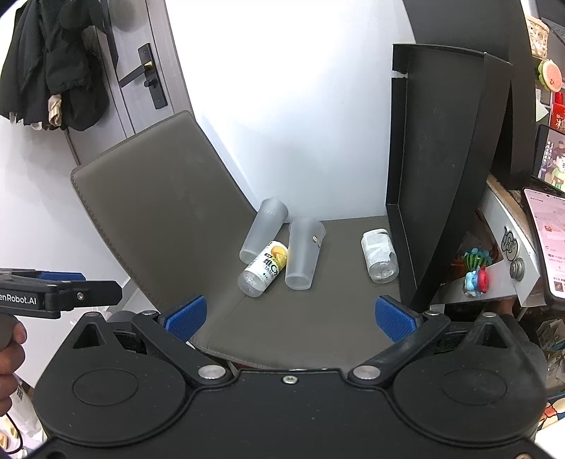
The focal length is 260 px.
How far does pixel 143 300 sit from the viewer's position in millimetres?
1200

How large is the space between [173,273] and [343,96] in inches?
20.22

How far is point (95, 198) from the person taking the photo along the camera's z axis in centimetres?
35.3

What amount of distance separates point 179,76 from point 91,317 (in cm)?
70.6

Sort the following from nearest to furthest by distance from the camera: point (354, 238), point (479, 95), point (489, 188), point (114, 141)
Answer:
point (479, 95) < point (489, 188) < point (354, 238) < point (114, 141)

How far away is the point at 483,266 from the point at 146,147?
603mm

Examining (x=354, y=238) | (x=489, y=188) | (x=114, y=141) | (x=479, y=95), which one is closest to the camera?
(x=479, y=95)

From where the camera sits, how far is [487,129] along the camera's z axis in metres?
0.179

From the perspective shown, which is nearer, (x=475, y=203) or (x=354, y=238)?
(x=475, y=203)

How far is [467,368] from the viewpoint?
50mm

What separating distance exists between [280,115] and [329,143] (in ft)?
0.446

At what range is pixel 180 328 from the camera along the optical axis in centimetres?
9.6

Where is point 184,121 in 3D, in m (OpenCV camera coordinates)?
(-0.257, -0.271, 0.562)

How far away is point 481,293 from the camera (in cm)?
22.9

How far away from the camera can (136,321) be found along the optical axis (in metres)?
0.076

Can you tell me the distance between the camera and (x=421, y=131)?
0.406m

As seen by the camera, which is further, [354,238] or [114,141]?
[114,141]

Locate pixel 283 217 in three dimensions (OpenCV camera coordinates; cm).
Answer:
(-1.9, -4.2, 69.8)

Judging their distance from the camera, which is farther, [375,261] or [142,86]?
[142,86]

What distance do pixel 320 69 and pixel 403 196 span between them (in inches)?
13.72

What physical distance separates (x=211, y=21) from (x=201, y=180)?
1.349ft

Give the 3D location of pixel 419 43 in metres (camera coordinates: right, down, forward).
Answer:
(0.249, -0.365, 0.362)

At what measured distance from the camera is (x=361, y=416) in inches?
1.66
